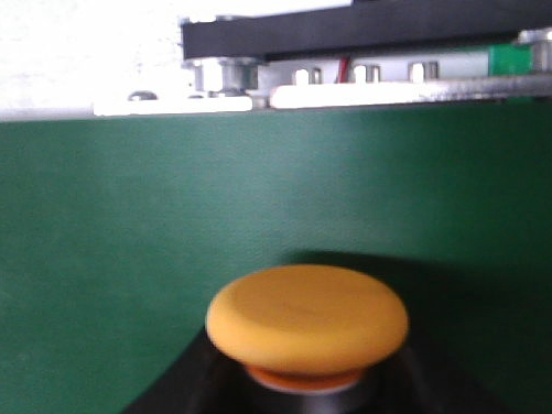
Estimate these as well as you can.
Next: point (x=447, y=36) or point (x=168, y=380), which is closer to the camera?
Point (x=168, y=380).
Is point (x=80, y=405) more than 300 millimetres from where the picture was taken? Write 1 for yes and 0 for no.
0
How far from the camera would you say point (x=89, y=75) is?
About 219 millimetres.
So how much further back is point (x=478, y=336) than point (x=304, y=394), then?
About 28 millimetres.
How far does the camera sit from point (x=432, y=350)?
About 91 millimetres.
